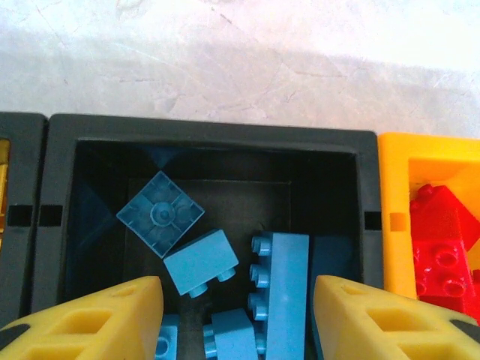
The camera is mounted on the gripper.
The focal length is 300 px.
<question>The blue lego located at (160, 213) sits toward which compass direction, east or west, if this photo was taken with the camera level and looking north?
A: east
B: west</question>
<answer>B</answer>
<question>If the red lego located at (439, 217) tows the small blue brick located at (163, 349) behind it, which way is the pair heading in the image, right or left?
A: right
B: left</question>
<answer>A</answer>
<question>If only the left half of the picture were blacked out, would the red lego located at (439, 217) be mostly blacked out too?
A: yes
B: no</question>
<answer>B</answer>
